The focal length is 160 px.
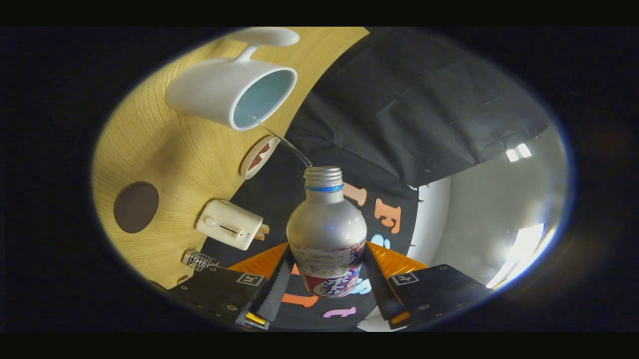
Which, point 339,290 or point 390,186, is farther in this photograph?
point 390,186

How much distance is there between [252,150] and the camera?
453mm

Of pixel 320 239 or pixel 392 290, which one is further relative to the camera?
pixel 320 239

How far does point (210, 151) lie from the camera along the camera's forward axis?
0.761 feet

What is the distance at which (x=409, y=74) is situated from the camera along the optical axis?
0.426 m

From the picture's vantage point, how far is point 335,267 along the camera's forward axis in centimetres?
10.5

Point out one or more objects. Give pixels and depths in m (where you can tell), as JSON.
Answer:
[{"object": "white cup", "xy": [232, 89]}, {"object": "wooden table", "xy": [164, 149]}, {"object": "dark round coaster", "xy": [136, 207]}, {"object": "white toaster-like appliance", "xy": [229, 224], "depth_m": 0.378}, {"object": "clear plastic bottle", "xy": [327, 229]}]

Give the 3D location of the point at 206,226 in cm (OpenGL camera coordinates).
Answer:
(-31.7, -12.5, -34.4)

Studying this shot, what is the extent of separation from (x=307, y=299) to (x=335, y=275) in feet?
2.610

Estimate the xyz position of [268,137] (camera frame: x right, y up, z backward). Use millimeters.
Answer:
(-183, 182, -487)

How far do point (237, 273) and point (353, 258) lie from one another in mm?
82

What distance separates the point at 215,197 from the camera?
402 millimetres

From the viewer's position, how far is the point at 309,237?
10.3 cm

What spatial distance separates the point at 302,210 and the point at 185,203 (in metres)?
0.284

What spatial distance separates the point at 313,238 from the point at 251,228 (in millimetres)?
368

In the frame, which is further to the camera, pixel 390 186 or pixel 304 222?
pixel 390 186

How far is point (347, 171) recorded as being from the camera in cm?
95.9

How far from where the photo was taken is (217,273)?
67mm
